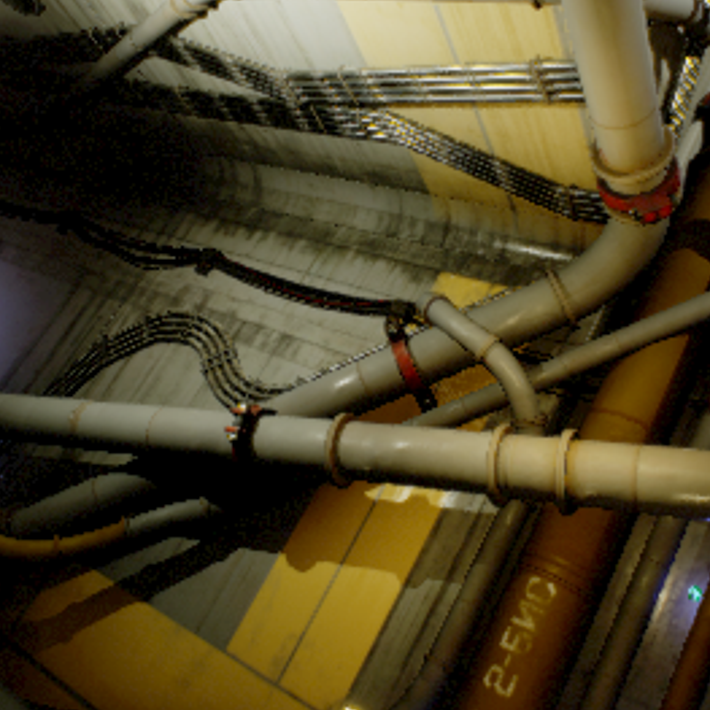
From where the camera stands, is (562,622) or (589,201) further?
(589,201)

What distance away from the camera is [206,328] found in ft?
34.1

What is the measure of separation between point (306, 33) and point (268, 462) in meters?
4.10

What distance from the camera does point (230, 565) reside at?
28.3ft

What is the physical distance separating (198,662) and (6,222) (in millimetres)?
8253

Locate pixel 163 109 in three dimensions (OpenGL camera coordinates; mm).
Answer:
(-2441, 3136, -10879)

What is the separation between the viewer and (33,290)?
12.3m

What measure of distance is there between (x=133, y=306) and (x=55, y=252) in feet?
7.07

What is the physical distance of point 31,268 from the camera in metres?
12.6

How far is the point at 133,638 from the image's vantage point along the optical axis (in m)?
8.63

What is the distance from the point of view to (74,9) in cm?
1008

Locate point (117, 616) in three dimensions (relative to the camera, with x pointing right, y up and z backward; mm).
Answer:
(-2404, -2636, -8834)

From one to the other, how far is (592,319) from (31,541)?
5.92 m

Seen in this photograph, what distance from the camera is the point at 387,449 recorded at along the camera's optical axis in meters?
7.16

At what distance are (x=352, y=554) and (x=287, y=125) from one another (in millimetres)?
4769

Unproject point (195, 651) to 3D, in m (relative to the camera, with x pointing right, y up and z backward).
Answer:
(-1.51, -2.80, -8.28)

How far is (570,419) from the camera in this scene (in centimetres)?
850

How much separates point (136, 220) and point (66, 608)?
550 cm

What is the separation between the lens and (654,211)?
679 cm
